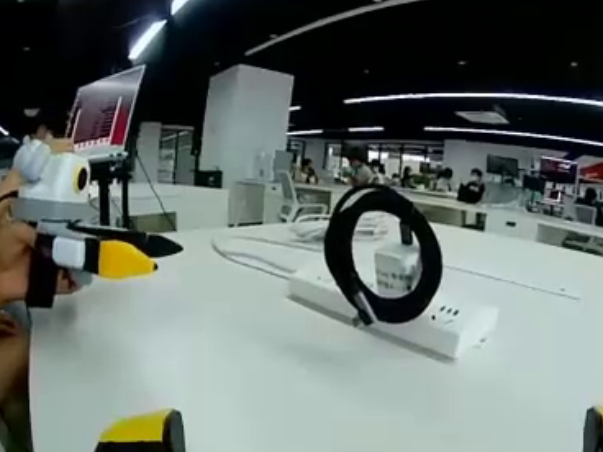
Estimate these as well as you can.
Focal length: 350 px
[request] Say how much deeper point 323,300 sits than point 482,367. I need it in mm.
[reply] 118 millimeters.
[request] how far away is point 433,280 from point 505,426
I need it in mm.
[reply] 127 millimeters.
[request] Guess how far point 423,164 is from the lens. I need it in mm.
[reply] 5065 millimeters.
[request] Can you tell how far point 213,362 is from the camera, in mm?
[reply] 235 millimeters.
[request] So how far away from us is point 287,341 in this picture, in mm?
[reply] 273 millimeters.
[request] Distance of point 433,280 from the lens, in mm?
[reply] 252 millimeters.
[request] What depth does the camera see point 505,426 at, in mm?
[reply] 150 millimeters.
